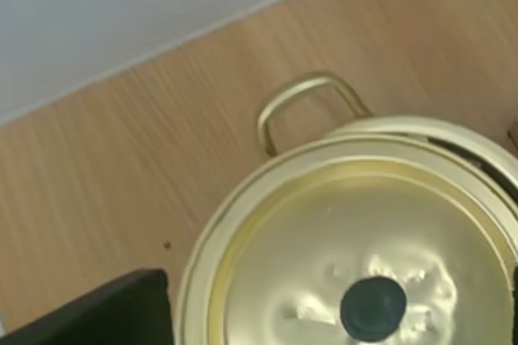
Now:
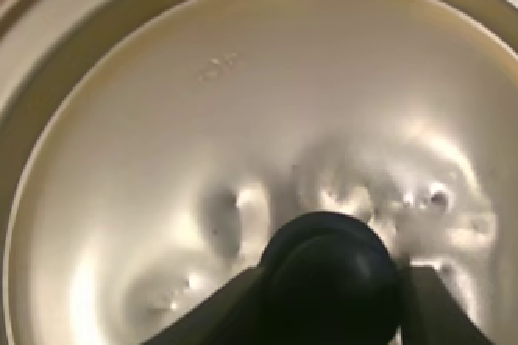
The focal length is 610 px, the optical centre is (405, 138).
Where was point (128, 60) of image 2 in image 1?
[276, 215]
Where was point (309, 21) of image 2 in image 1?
[356, 192]
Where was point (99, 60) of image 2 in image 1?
[263, 216]
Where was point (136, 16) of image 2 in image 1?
[280, 195]
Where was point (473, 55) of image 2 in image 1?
[433, 201]
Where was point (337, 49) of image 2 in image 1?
[369, 203]
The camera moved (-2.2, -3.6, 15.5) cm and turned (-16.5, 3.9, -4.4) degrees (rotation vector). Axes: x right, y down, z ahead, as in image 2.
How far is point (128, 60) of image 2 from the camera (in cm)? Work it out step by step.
Match in image 1: (276, 215)
Lens distortion: small
Corrected for the turn = (276, 215) rotated by (16.5, -3.9, 4.4) degrees = (232, 26)
Disparity in x = 232 - 128 = 104 px
Pixels from centre = 232 - 405 = -173 px
Depth = (focal length * move right - pixels from centre * move ahead) / disparity = (610 * (-2.2) - (-173) * 15.5) / 104 = (-1342 - (-2681.5)) / 104 = 1339.5 / 104 = 12.9 cm
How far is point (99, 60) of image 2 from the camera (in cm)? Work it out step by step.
Match in image 1: (263, 216)
Lens distortion: small
Corrected for the turn = (263, 216) rotated by (16.5, -3.9, 4.4) degrees = (218, 26)
Disparity in x = 218 - 99 = 119 px
Pixels from centre = 218 - 405 = -187 px
Depth = (focal length * move right - pixels from centre * move ahead) / disparity = (610 * (-2.2) - (-187) * 15.5) / 119 = (-1342 - (-2898.5)) / 119 = 1556.5 / 119 = 13.1 cm
